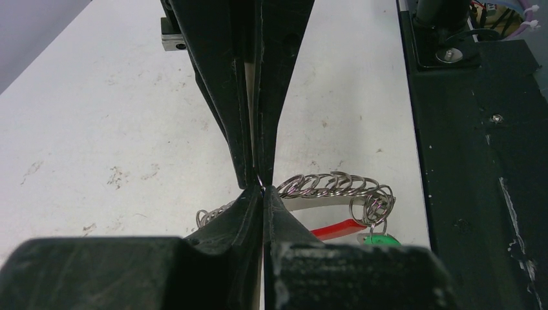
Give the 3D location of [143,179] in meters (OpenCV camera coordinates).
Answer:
(-0.156, 0.026, 0.338)

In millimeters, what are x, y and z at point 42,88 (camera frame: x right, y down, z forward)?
(-422, -129, 507)

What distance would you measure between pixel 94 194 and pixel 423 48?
458mm

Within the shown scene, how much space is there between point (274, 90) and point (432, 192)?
0.702 ft

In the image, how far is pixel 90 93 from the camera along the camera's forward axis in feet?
1.534

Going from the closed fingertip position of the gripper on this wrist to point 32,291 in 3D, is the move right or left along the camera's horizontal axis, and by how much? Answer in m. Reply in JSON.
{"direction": "left", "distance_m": 0.021}

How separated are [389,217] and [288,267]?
0.823ft

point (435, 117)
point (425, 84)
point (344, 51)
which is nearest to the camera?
point (435, 117)

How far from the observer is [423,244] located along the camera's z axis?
0.238m

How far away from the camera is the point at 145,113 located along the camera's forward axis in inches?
16.07

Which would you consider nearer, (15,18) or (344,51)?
(344,51)

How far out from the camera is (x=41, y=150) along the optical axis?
40.8cm

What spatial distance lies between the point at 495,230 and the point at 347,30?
33.1cm

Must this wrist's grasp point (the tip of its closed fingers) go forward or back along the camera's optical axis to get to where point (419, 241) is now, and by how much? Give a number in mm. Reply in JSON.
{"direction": "forward", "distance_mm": 91}

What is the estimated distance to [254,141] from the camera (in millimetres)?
137

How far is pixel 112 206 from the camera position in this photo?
0.324 meters

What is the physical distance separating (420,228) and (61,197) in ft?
1.340

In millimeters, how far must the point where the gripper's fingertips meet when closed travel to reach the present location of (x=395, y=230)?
160

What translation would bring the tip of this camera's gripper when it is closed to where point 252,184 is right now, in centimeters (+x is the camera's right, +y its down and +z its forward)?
(-0.6, -0.3, 0.1)

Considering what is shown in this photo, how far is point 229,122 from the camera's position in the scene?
0.131 meters

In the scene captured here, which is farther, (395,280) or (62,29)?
(62,29)

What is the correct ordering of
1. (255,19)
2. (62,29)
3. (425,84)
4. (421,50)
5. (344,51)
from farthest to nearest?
(62,29) > (344,51) > (421,50) > (425,84) > (255,19)

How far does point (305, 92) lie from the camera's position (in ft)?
1.212

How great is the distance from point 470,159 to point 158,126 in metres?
0.374

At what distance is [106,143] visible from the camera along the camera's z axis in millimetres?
388

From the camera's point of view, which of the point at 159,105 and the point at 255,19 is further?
the point at 159,105

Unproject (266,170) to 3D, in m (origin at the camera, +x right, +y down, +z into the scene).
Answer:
(-0.003, 0.006, 0.148)
